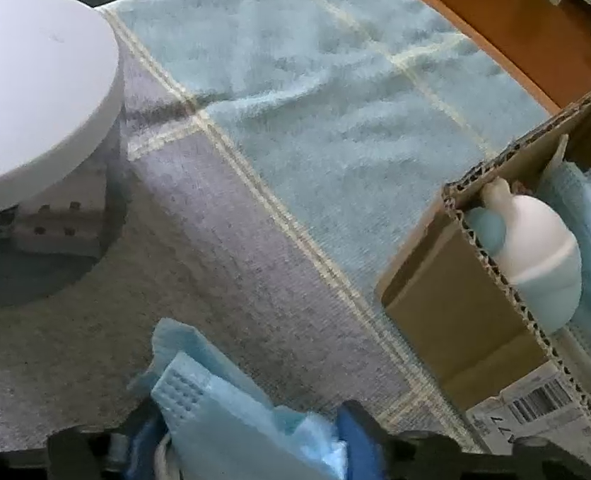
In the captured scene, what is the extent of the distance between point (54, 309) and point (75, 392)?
0.108 feet

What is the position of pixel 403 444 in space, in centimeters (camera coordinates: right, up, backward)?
(2.2, -4.1, -10.0)

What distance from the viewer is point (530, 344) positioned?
0.460ft

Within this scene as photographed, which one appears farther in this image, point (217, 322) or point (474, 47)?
point (474, 47)

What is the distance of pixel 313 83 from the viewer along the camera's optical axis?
0.881 feet

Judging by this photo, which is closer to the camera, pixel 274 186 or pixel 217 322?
pixel 217 322

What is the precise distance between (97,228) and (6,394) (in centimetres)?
6.8

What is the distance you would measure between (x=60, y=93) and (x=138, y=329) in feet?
0.284

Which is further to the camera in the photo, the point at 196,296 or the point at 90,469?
the point at 196,296

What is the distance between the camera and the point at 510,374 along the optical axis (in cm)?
15.2

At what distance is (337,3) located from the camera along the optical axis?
0.321 meters

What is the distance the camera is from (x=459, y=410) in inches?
7.24

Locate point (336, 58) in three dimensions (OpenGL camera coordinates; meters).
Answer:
(0.024, 0.102, -0.285)

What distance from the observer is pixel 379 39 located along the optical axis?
307mm

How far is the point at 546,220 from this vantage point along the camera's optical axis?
0.157 m

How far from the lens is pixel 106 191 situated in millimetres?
174

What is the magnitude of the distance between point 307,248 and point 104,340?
3.45 inches
